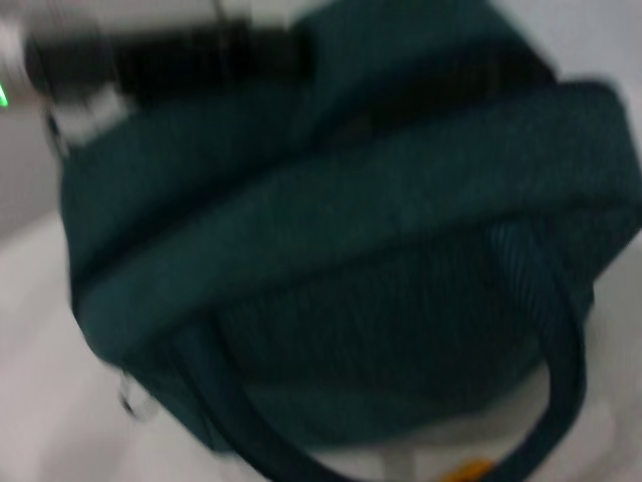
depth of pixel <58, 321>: 0.559 m
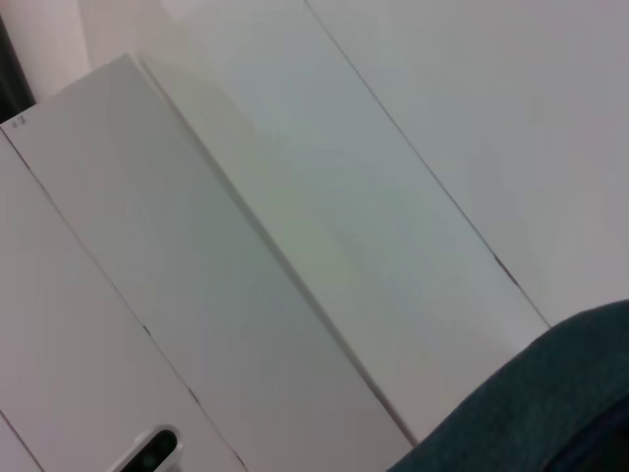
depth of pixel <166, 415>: 1.261 m
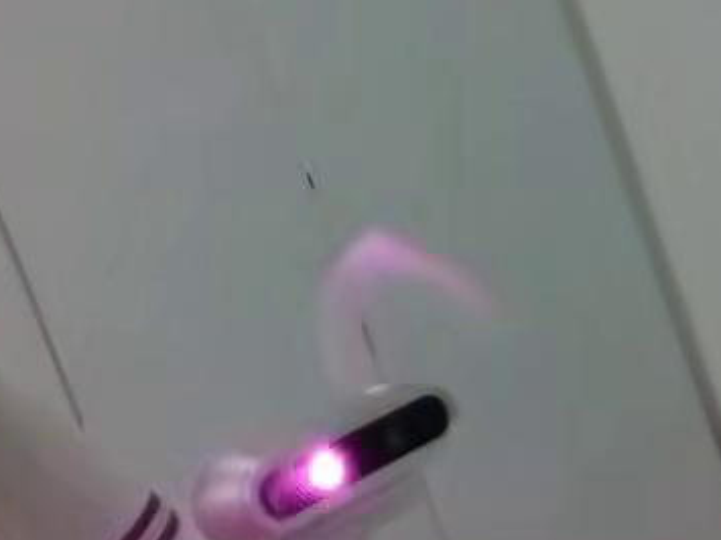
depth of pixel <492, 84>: 1.302 m
